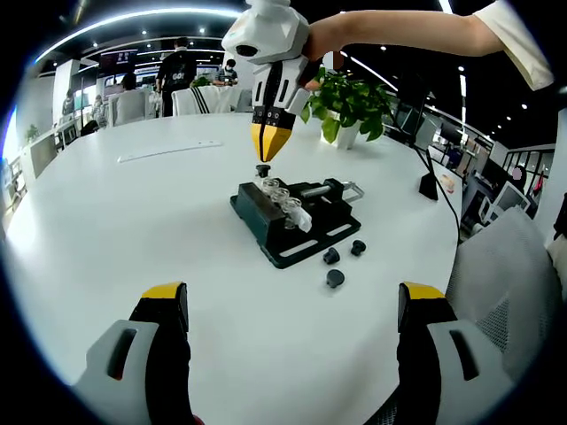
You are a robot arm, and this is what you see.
1. From where this photo was taken, how far away is the spot at pixel (x=310, y=252)?
0.214 m.
2. Give me the range from the camera to the spot at pixel (x=413, y=166).
0.778 m.
3. I'd like to know the distance between the spot at pixel (x=413, y=166) and the spot at pixel (x=329, y=126).
0.519 m.
